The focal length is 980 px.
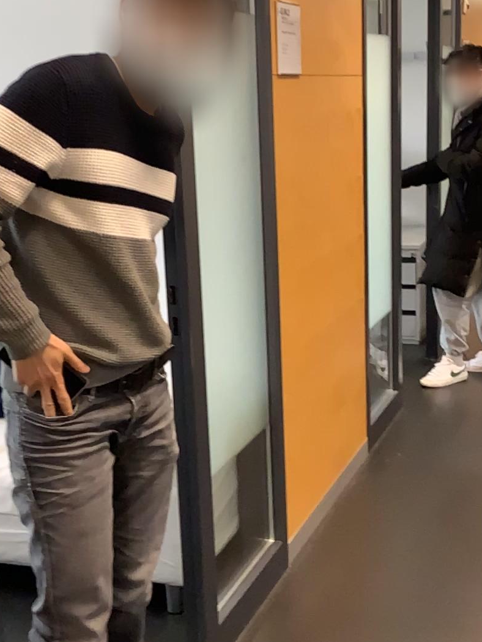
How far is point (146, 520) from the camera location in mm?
2037

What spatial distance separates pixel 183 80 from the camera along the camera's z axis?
1.89m

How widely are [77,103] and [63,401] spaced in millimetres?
537

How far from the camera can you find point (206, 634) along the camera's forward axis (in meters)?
2.65

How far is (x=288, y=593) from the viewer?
3.05 m

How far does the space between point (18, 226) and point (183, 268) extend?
23.9 inches

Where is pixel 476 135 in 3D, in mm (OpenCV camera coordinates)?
(1164, -918, 4786)

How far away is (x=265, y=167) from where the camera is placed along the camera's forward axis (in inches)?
114

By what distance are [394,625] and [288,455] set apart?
69 centimetres

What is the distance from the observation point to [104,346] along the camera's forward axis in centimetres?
184

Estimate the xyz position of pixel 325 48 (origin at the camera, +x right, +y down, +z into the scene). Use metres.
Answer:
(0.29, -0.95, 3.39)

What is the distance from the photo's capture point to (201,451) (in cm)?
251

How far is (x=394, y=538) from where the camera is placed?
3.38m

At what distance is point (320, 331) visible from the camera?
346 cm

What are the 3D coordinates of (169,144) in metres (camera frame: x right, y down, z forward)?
(-0.14, -0.34, 1.86)
